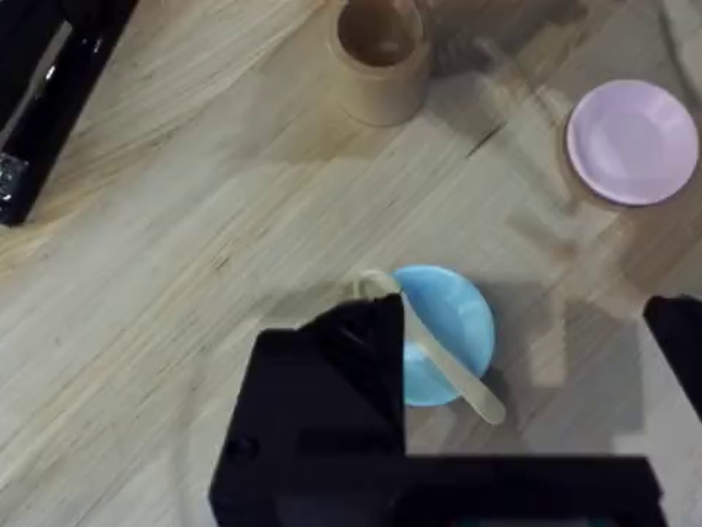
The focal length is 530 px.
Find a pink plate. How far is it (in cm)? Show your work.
Pixel: (631, 142)
Endpoints: (566, 142), (698, 142)
Size in pixels = 698 - 566 = 132 px
Actual size ~ 8.0 cm
Depth = focal length * actual size / size in pixels = 530 * 8.0 / 132 = 32.1 cm
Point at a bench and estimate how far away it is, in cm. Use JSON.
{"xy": [161, 293], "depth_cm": 31.1}
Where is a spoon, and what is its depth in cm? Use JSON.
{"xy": [445, 365], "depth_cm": 28.9}
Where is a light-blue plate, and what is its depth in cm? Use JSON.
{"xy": [457, 311], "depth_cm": 30.6}
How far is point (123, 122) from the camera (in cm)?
32.9
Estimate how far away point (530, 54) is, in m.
0.343
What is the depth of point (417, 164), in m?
0.328
